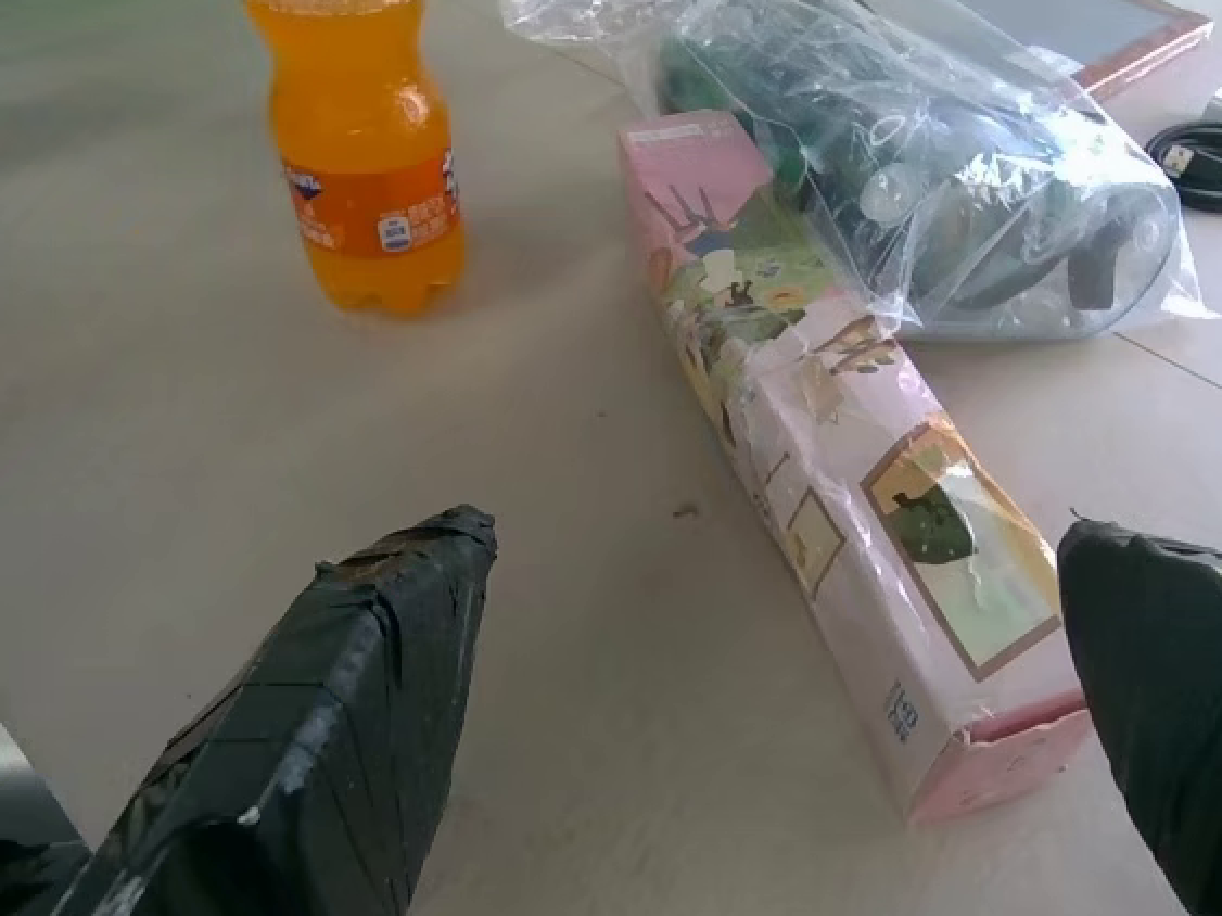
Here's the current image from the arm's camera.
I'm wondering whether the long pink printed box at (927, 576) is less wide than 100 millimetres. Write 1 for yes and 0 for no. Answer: 1
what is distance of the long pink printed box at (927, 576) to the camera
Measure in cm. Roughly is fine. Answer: 19 centimetres
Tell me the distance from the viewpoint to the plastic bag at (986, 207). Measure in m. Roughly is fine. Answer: 0.27 metres
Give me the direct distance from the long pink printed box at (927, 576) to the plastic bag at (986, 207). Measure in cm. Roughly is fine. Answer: 14 centimetres
